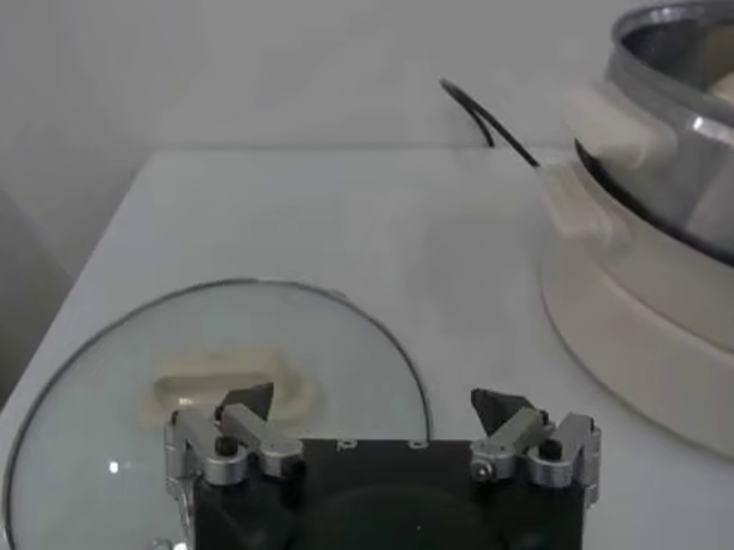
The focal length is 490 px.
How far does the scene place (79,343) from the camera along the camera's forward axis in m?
0.40

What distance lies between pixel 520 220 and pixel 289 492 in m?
0.47

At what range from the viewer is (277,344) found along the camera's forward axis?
1.302ft

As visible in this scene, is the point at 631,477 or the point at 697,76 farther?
the point at 697,76

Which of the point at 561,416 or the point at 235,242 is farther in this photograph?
the point at 235,242

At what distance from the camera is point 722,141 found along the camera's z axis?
258 millimetres

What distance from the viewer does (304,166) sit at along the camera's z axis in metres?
0.61

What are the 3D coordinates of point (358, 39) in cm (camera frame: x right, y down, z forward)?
(-1.1, -26.9, 56.3)

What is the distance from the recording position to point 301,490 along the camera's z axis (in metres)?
0.14

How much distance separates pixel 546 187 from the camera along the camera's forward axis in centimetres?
36.6

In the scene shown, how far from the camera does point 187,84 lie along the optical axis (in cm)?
58.1

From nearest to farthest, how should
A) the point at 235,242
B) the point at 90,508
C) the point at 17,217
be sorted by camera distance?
the point at 90,508 → the point at 235,242 → the point at 17,217

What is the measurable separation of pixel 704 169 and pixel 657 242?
0.05m

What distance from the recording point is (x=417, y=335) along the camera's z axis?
422 millimetres

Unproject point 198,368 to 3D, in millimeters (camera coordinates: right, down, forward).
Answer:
(-109, 60, 311)

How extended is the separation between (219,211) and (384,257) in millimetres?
194

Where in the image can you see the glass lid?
[168,392]

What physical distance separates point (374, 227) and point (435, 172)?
140 mm
